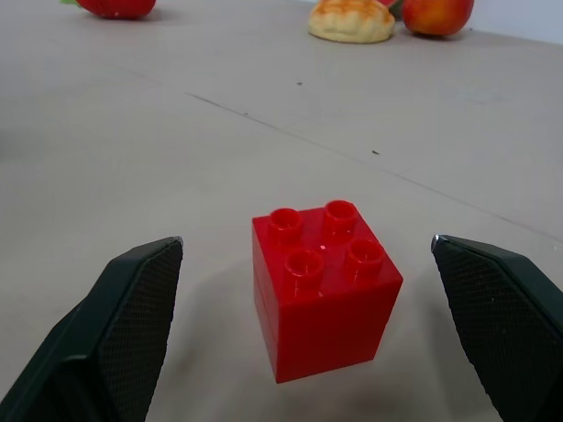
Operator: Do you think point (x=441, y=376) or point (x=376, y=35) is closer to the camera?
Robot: Point (x=441, y=376)
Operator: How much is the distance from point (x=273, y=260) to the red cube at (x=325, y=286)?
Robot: 0.015 m
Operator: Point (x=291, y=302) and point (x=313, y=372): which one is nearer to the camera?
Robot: Point (x=291, y=302)
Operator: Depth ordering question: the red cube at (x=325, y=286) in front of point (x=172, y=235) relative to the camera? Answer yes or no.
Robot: Yes
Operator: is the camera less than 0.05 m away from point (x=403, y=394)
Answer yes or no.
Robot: No
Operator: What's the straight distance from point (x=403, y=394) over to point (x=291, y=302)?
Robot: 0.044 m
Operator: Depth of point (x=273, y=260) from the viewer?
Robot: 0.093 m
